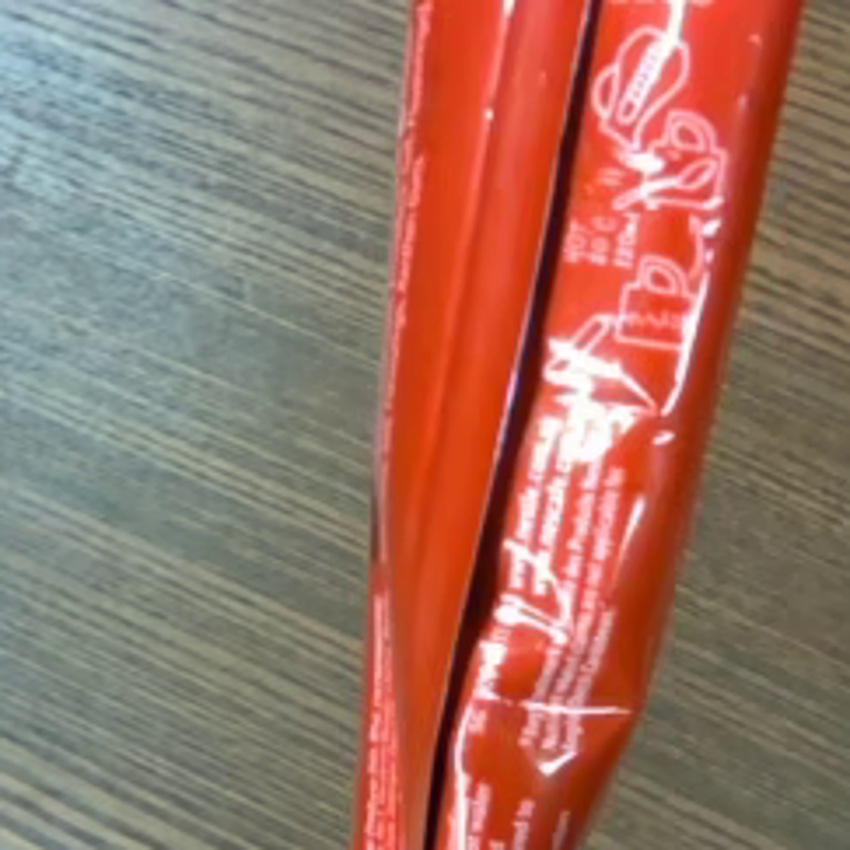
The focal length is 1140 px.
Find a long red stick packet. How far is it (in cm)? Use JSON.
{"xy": [697, 22], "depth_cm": 7.0}
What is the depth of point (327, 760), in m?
0.21
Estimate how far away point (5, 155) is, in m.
0.22
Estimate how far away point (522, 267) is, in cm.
7.4
